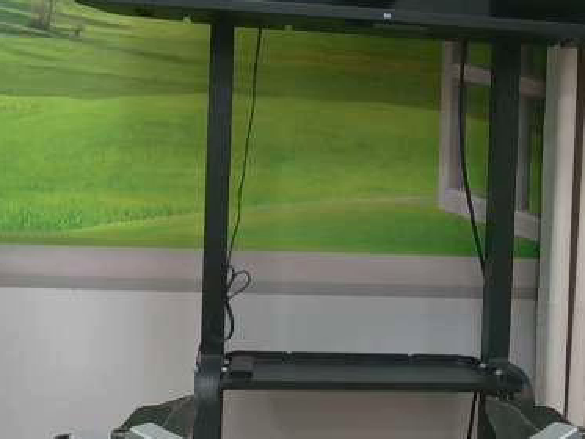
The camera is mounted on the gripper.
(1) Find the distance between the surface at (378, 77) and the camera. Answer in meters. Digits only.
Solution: 1.2
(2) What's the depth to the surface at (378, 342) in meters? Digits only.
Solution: 1.2
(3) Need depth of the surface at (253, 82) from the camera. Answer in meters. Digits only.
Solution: 1.2
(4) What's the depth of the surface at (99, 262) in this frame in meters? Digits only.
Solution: 1.2
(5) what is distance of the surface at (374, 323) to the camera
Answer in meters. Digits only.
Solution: 1.2
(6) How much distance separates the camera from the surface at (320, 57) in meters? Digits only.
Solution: 1.2
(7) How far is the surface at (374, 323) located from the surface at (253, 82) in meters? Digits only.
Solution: 0.5
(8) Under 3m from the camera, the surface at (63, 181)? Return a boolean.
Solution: true
